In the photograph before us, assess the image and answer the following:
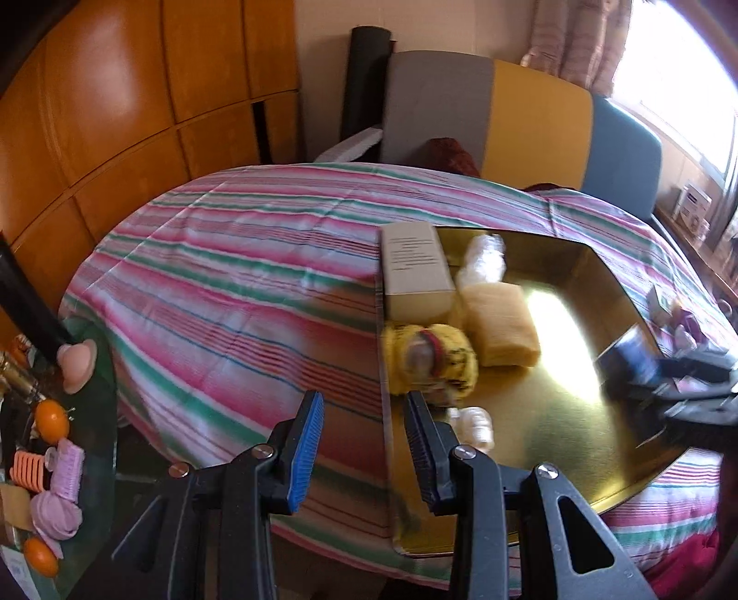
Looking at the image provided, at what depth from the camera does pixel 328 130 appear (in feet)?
3.680

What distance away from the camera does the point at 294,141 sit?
3.668 ft

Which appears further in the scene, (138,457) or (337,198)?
(337,198)

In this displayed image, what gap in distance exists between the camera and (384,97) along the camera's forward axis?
795 mm

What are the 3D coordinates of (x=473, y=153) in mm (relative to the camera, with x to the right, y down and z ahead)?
(377, -578, 802)

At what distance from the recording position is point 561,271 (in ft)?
0.970

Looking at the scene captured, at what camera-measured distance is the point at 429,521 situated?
0.480 feet

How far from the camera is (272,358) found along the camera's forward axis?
234 mm

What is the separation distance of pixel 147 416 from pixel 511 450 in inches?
12.16

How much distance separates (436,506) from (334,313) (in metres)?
0.219

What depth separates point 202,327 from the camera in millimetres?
260

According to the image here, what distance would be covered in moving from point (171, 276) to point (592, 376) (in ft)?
1.679

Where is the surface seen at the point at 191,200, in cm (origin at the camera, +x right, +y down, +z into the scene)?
(-37.0, -25.8, 48.7)

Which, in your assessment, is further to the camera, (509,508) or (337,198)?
(337,198)

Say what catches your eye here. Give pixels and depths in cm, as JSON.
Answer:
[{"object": "shiny gold rectangular tray", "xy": [577, 383], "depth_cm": 20.5}, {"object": "yellow plush toy", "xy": [431, 360], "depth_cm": 17.4}, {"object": "yellow folded sponge cloth", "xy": [501, 323], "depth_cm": 20.3}, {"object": "grey cardboard box", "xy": [418, 268], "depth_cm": 22.2}, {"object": "striped cloth", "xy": [231, 286], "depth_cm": 29.9}]

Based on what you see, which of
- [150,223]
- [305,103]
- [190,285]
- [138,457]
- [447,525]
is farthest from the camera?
[305,103]

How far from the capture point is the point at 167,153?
22.78 inches

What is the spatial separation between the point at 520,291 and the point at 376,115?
1007mm
